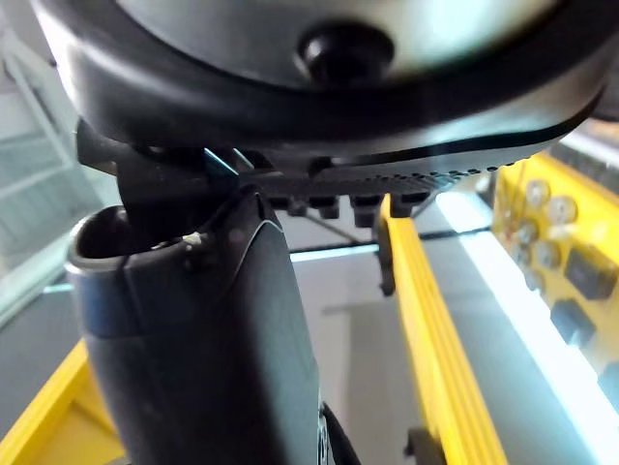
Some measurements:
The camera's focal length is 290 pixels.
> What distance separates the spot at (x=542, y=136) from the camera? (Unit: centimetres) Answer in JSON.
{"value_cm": 6.1}
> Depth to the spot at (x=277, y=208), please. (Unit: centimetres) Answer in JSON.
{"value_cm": 10.9}
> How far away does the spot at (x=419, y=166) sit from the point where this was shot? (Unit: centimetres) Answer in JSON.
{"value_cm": 7.0}
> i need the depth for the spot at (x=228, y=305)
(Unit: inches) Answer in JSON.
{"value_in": 2.4}
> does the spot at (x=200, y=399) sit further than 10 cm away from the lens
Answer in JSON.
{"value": false}
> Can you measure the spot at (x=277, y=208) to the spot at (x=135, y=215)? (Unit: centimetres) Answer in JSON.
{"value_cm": 4.9}
